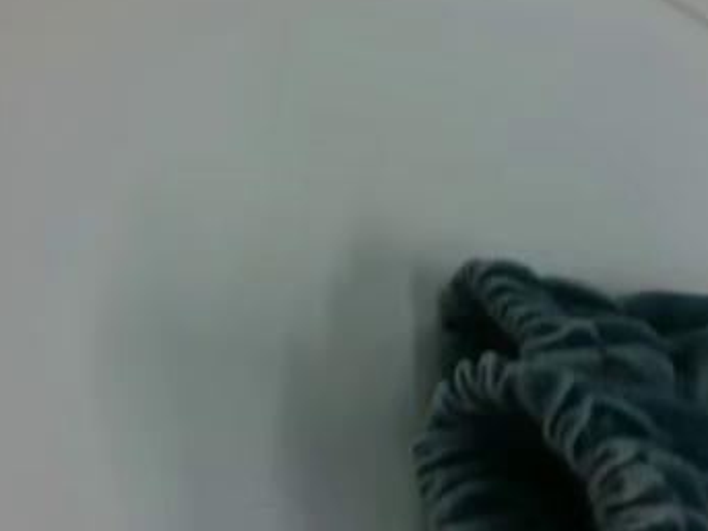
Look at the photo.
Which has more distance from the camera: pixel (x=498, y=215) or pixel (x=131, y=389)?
Pixel (x=498, y=215) lies farther out.
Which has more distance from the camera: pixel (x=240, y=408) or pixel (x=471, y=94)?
Pixel (x=471, y=94) lies farther out.
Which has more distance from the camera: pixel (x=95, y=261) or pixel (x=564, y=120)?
Pixel (x=564, y=120) lies farther out.
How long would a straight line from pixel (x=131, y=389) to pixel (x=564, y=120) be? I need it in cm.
Best guess: 14.2 cm.
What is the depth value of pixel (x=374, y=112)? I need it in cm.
Estimated at 27.5 cm.
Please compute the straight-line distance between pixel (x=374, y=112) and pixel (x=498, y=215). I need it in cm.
That's roughly 3.6 cm.
